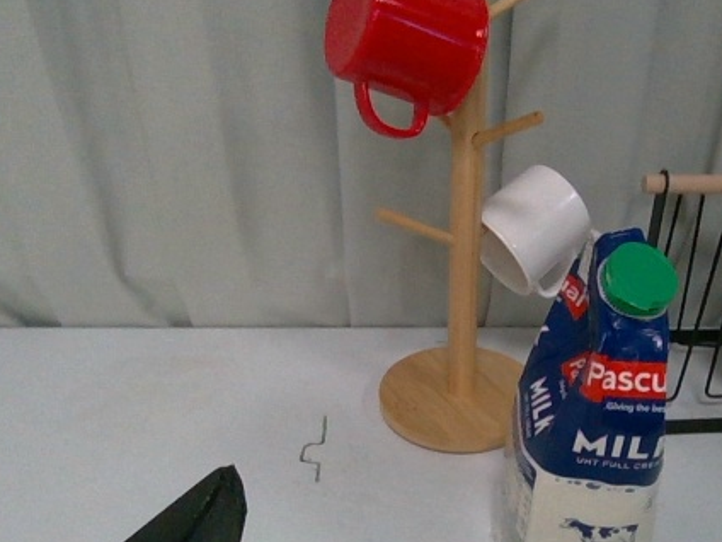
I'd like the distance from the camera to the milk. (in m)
0.307 m, roughly.
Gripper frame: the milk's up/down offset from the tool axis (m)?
That's 0.141 m down, gripper frame.
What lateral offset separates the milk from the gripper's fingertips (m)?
0.053 m right.
